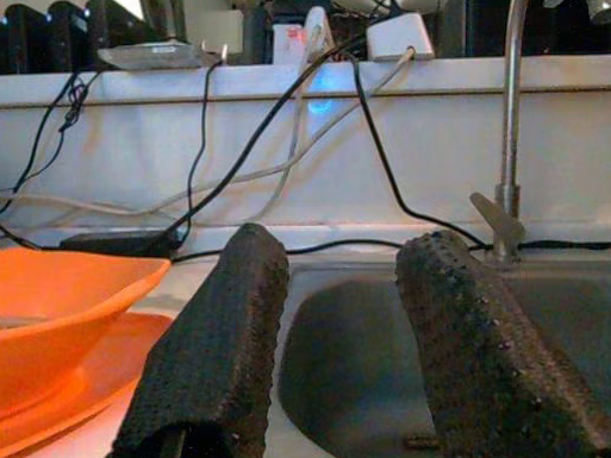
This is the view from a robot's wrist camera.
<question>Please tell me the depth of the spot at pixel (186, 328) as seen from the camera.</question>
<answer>7.0 cm or so.</answer>
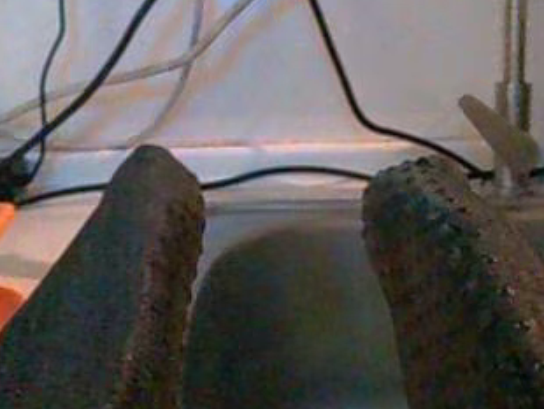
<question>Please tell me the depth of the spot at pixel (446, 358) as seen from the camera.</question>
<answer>7.9 cm or so.</answer>
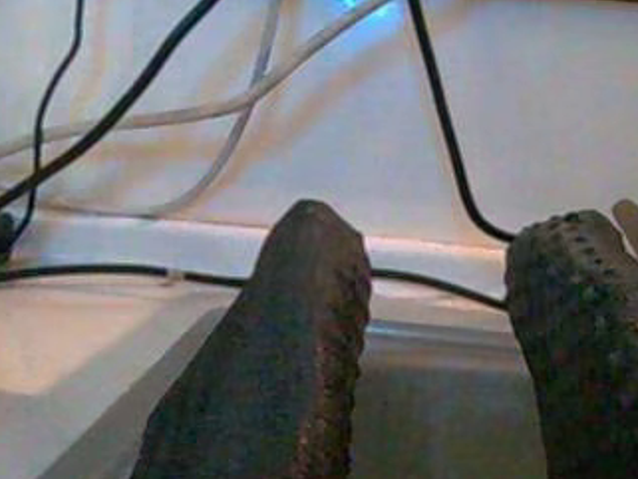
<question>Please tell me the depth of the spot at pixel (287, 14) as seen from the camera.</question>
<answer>46.9 cm or so.</answer>
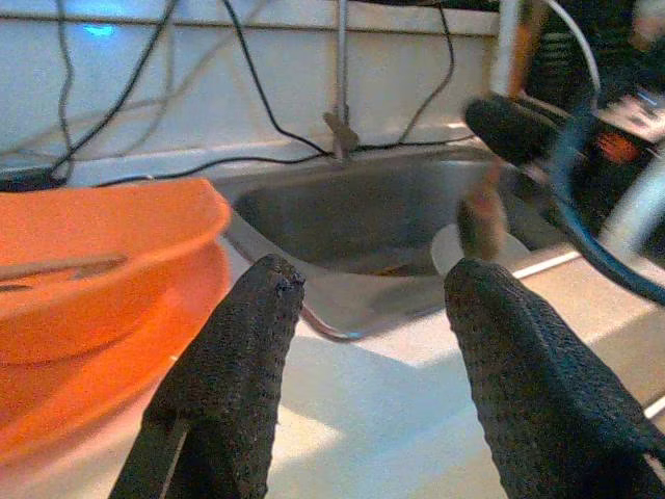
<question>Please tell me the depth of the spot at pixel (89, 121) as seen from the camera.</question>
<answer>51.6 cm or so.</answer>
